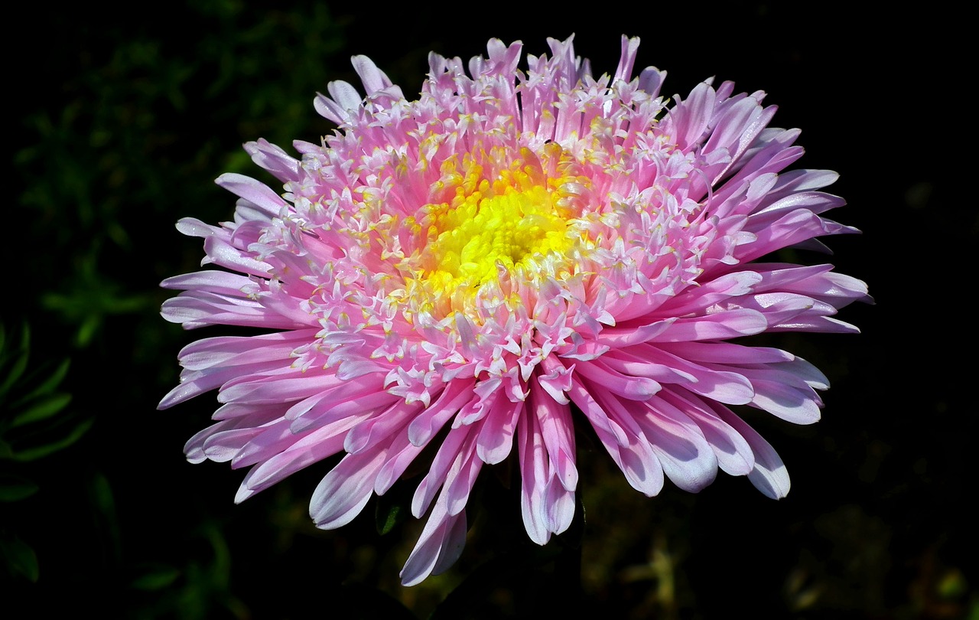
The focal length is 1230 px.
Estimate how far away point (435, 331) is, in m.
0.140
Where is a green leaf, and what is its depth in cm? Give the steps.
Pixel: (55, 444)
Opposite edges: (14, 459), (94, 420)
Span in pixels = sqrt((94 - 14)^2 + (459 - 420)^2) = 89 px
Actual span: about 1.2 cm
Depth = focal length * actual span / span in pixels = 1230 * 1.2 / 89 = 16.6 cm
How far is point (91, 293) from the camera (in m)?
0.219
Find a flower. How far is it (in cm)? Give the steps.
Pixel: (512, 292)
Opposite edges: (179, 356), (850, 228)
Span in pixels = sqrt((850 - 179)^2 + (356 - 228)^2) = 683 px
Actual span: about 7.9 cm
Depth = focal length * actual span / span in pixels = 1230 * 7.9 / 683 = 14.2 cm
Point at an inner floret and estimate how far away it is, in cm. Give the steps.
Pixel: (492, 227)
Opposite edges: (404, 290), (579, 176)
Span in pixels = sqrt((579 - 404)^2 + (290 - 176)^2) = 209 px
Actual span: about 2.7 cm
Depth = focal length * actual span / span in pixels = 1230 * 2.7 / 209 = 15.9 cm
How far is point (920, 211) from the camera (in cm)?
20.5
